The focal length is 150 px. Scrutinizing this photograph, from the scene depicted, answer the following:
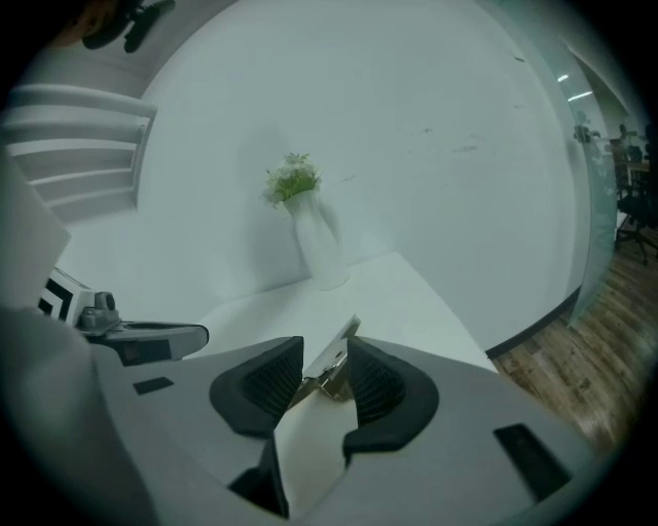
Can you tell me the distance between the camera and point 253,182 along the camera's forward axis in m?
0.460

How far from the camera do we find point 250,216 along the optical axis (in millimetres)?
497

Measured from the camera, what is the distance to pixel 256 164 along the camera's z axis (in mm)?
441

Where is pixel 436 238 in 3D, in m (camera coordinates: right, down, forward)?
(0.324, -0.064, 0.411)

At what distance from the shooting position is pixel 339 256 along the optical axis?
0.375 metres

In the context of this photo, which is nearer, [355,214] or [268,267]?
[355,214]

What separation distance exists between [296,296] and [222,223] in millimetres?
416

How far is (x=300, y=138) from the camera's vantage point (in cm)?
39.7

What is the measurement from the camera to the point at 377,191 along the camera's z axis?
0.407 metres

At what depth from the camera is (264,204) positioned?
18.77 inches

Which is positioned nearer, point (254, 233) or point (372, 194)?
point (372, 194)

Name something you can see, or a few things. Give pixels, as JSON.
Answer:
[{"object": "clip", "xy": [332, 366]}]

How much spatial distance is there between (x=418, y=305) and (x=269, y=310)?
0.364 metres

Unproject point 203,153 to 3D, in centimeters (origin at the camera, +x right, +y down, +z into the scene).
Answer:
(-51.2, -43.5, 45.4)

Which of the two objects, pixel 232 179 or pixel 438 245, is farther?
pixel 232 179

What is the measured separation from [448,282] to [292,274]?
53.1 cm

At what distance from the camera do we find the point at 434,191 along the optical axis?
37.6 cm

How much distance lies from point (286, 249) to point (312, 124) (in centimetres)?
40.4
